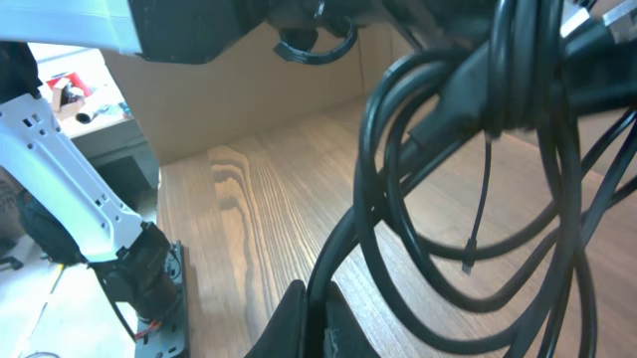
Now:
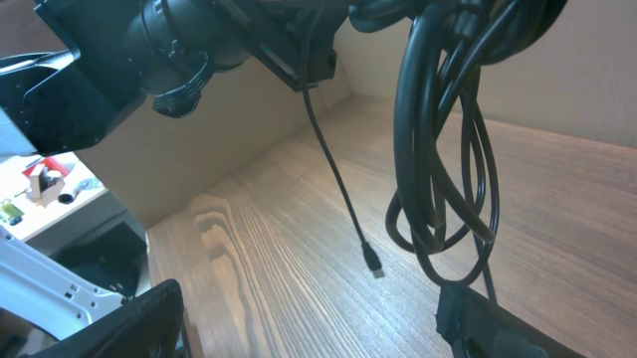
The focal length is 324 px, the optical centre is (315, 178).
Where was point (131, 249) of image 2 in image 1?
[134, 184]
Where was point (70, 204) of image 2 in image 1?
[86, 124]
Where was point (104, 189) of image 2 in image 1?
[123, 118]
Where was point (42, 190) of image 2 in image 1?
[62, 104]
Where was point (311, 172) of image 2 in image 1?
[337, 150]
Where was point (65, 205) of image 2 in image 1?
[81, 124]
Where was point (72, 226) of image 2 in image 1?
[83, 146]
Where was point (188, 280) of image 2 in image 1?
[195, 224]
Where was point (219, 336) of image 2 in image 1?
[217, 283]
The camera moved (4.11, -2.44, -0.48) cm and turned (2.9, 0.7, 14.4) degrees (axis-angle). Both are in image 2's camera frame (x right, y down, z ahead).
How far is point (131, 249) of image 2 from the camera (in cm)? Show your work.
Match in image 1: (134, 184)
Lens distortion: small
Corrected for the turn = (134, 184) rotated by (-2.9, -0.7, -14.4) degrees = (137, 246)
Shift in x = 137 − 131 = 6 px, too small to triangulate
Estimated depth ≈ 227.2 cm
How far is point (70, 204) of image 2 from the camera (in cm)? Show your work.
Match in image 1: (86, 124)
Lens distortion: small
Corrected for the turn = (86, 124) rotated by (-2.9, -0.7, -14.4) degrees = (76, 199)
Shift in x = 76 − 70 = 6 px, too small to triangulate
Estimated depth ≈ 178.1 cm
